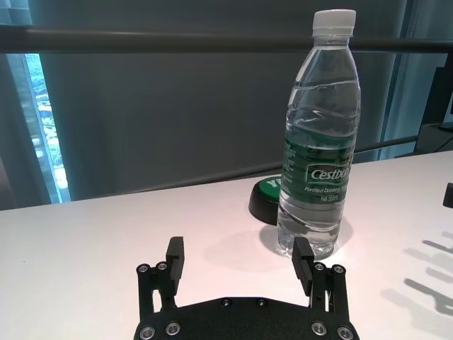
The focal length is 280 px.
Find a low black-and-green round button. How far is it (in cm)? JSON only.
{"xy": [263, 205], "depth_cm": 33.9}
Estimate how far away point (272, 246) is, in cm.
30.4
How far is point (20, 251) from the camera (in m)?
0.301
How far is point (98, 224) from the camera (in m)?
0.349
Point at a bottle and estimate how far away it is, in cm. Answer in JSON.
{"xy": [323, 115], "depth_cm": 22.6}
